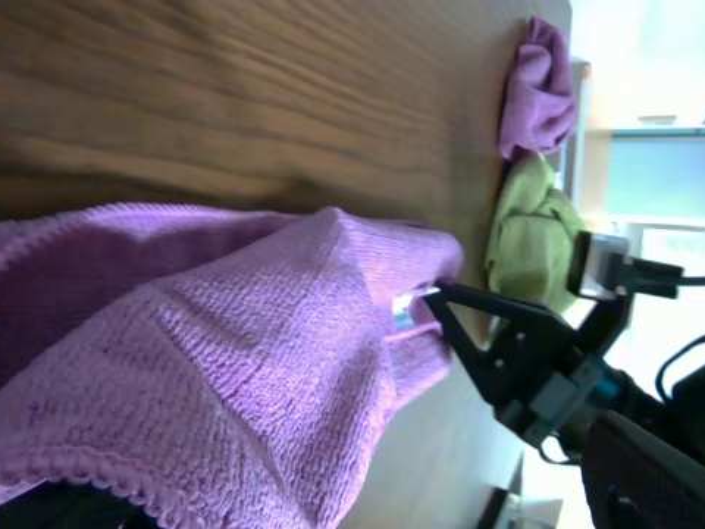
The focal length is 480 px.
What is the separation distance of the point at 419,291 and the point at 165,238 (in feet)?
0.556

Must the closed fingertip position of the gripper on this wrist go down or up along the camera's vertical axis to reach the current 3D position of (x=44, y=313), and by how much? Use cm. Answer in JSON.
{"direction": "up", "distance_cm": 2.2}

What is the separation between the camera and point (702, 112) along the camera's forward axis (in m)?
1.691

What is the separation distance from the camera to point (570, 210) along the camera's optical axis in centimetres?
53.9

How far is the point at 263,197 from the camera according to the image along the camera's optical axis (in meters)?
0.185

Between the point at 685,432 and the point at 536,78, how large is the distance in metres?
0.374

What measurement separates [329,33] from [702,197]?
10.922 ft

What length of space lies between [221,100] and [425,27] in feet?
0.603

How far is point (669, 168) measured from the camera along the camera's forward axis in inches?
110.26

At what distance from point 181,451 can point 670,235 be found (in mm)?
3633

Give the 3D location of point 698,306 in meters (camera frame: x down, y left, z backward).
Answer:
(0.264, -2.174, -2.819)

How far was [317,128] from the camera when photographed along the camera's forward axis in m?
0.210

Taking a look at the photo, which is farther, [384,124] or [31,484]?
[384,124]

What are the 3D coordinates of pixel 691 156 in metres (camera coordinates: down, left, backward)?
(-0.656, -2.052, -2.722)

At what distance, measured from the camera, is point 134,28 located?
133mm

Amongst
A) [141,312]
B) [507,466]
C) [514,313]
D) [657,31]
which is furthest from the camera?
[657,31]

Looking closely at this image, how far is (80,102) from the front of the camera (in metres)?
0.123

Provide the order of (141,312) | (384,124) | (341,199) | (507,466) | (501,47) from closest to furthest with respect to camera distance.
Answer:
1. (141,312)
2. (341,199)
3. (384,124)
4. (501,47)
5. (507,466)

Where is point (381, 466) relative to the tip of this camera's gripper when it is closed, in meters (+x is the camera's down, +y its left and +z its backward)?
(0.099, -0.013, -0.217)

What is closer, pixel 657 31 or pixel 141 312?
pixel 141 312

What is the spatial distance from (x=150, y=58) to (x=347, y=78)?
0.106 m

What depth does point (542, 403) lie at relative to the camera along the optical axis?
25.7 cm

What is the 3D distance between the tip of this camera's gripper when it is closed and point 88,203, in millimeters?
95

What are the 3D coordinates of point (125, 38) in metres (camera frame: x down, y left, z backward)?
(-0.060, 0.060, -0.131)

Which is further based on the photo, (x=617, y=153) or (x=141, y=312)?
(x=617, y=153)

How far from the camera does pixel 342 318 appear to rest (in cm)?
15.6

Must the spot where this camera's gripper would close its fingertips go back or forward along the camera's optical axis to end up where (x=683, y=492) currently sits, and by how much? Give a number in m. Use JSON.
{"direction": "back", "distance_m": 0.034}
